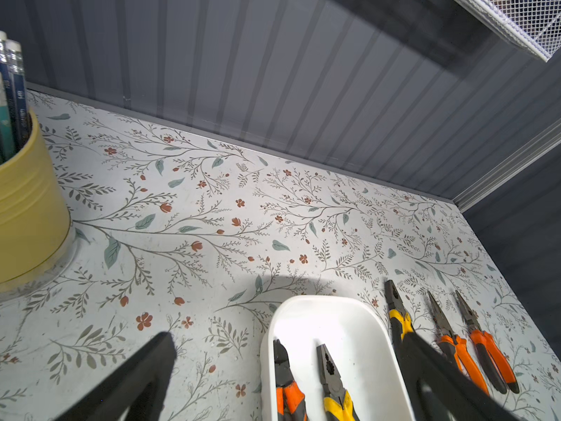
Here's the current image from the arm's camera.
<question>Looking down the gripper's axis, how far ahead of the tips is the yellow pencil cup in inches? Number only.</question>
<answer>3.5</answer>
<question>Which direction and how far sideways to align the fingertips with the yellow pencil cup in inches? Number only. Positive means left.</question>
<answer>+8.0</answer>
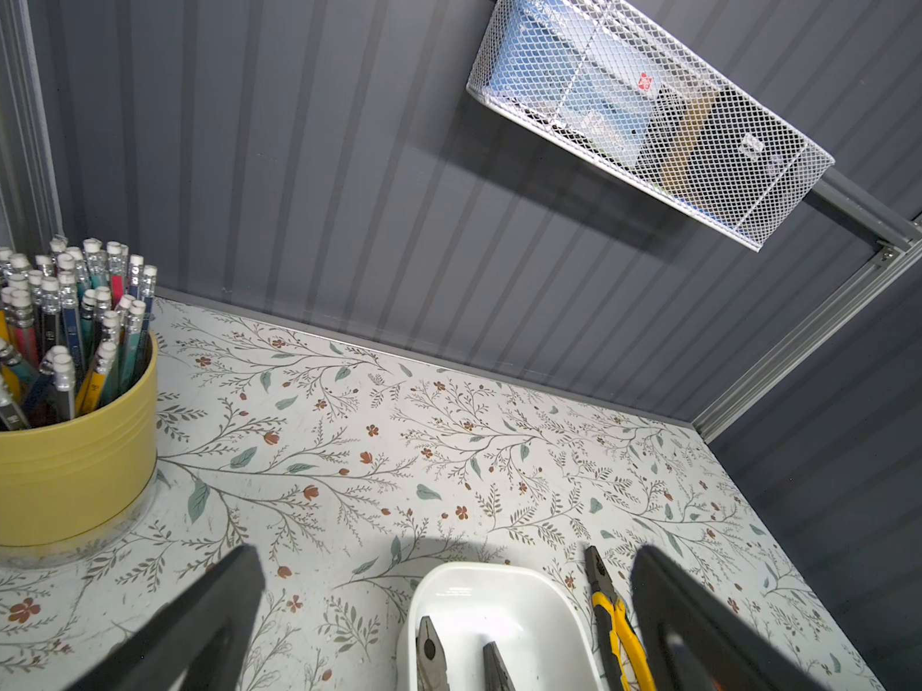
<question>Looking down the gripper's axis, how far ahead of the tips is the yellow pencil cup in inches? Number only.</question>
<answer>4.1</answer>
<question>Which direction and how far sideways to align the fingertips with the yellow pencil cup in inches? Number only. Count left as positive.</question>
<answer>+9.2</answer>
